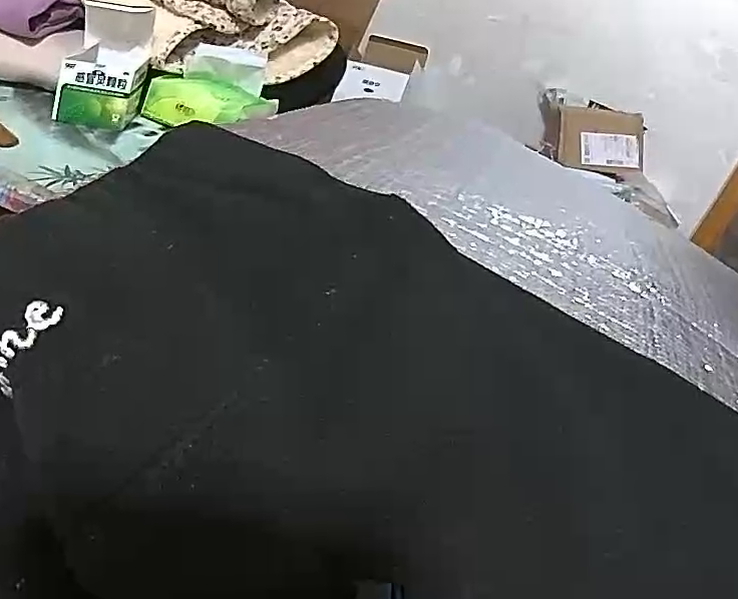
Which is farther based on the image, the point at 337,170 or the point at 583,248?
the point at 583,248

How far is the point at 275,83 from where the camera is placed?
749mm

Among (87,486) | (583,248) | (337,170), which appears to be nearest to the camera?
(87,486)

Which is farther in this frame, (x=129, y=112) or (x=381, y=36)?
(x=381, y=36)

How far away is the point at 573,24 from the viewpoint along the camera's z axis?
130.2 centimetres

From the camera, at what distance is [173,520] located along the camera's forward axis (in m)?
0.12

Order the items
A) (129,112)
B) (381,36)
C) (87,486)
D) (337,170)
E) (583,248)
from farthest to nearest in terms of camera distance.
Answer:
(381,36) → (129,112) → (583,248) → (337,170) → (87,486)

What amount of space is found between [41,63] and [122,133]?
0.15m

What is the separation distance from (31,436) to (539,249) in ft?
0.97

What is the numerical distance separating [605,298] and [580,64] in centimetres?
122.1

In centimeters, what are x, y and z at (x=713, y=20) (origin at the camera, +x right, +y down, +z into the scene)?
(77.8, -70.5, 117.9)

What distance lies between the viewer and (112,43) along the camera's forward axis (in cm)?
61.3

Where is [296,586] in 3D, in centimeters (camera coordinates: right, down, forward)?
(-1.6, 6.0, 11.9)

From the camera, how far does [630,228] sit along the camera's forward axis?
0.51 meters

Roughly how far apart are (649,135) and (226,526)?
4.847ft

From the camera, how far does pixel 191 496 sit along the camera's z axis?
123 millimetres

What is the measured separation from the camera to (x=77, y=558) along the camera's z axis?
10.3 cm

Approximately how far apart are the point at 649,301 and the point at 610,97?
1.17m

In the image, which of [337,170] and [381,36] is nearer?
[337,170]

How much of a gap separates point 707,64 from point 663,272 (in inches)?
44.30

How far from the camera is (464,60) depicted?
1.42 meters

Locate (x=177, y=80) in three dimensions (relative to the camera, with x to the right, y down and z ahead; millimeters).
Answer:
(-216, -260, 655)

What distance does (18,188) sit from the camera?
0.46 meters
